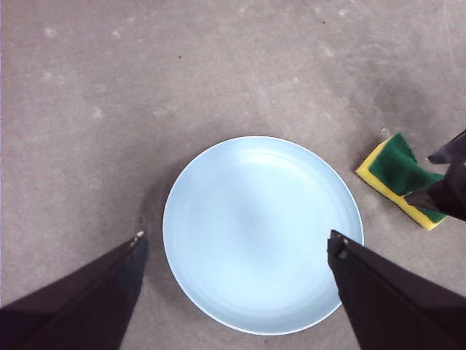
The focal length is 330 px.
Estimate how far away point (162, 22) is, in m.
0.47
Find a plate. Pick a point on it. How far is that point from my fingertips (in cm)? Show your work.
Where the fingertips would meet: at (238, 242), depth ~ 13.3 cm
Plate: at (255, 207), depth ~ 35.9 cm
Ahead = object depth - fingertip depth = 35.9 - 13.3 = 22.6 cm
Right of the fingertips ~ 1.8 cm
Down from the fingertips ~ 0.8 cm
Straight-line distance = sqrt(ahead**2 + right**2 + down**2) = sqrt(22.6**2 + 1.8**2 + 0.8**2) = 22.7 cm
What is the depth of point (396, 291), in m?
0.09
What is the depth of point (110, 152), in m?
0.37
